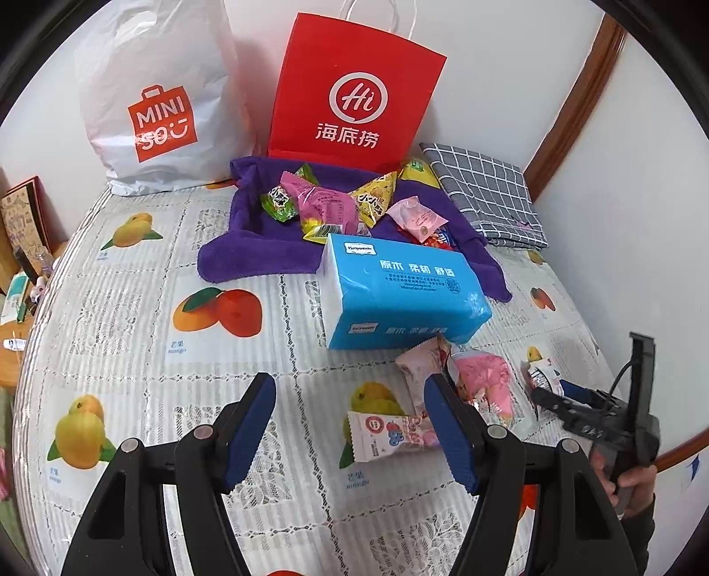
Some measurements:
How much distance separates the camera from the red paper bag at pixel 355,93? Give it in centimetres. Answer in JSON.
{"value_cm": 29.7}
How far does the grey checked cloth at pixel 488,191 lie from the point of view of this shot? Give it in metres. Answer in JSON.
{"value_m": 0.506}
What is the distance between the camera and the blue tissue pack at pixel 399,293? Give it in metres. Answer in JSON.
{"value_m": 0.214}
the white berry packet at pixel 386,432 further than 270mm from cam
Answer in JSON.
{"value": false}
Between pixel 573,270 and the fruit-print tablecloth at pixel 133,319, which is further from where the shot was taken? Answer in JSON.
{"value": "pixel 573,270"}
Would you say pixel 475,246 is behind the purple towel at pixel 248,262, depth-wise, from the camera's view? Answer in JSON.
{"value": true}
